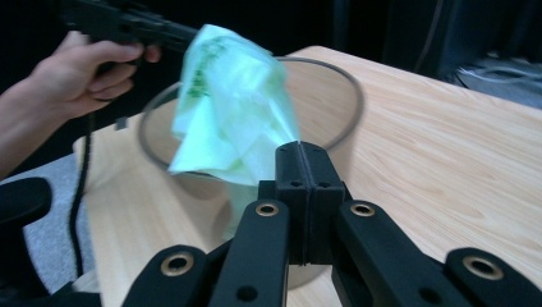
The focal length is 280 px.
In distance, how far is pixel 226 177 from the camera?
0.422ft

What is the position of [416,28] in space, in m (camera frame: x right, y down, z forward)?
(0.754, -0.645, 1.431)

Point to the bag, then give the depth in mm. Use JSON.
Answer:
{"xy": [230, 115], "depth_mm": 139}

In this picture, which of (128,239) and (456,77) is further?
(456,77)

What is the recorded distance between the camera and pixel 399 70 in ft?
1.84

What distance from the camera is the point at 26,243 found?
0.42 m

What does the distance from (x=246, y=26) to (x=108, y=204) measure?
1219 mm

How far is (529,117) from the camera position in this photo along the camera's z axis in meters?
0.40

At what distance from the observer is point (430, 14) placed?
53.24 inches

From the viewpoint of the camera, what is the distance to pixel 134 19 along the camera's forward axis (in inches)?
9.88

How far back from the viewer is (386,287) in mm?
50

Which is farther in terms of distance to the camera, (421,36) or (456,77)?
(456,77)

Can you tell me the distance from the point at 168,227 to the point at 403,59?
1624 mm

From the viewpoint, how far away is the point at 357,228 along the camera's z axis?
65 millimetres

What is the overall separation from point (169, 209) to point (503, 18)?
2.27 meters

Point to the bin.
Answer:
(348,109)

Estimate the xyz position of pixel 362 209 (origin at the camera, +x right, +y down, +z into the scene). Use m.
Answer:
(0.025, 0.015, 0.074)

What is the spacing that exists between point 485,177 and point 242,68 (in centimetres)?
32.4

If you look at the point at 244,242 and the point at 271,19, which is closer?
the point at 244,242
